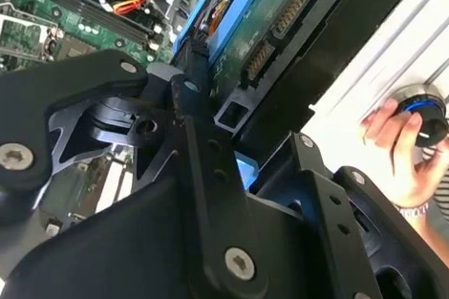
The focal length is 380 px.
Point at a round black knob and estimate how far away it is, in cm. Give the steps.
Position in the image: (423, 100)
Endpoints: (408, 86), (441, 140)
Span in the image = sqrt((441 - 408)^2 + (140 - 86)^2) = 63 px
Real span: about 7.4 cm
Depth = focal length * real span / span in the image = 380 * 7.4 / 63 = 44.6 cm
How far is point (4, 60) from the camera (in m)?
0.443
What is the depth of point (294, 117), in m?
0.122
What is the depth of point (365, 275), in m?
0.073
